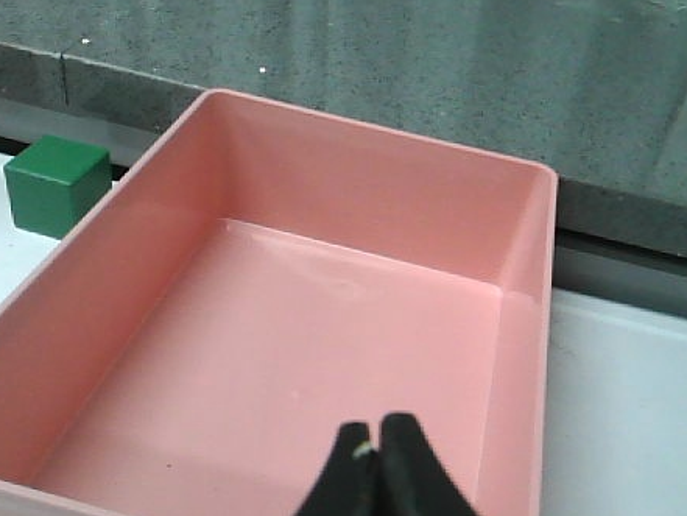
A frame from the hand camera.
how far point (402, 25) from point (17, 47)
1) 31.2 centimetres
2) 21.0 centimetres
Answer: 1) 31.2 centimetres
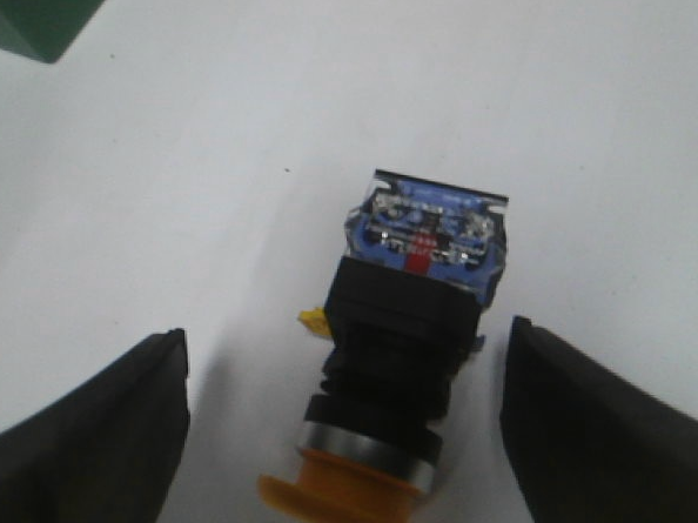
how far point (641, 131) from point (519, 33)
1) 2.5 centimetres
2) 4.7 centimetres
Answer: 2) 4.7 centimetres
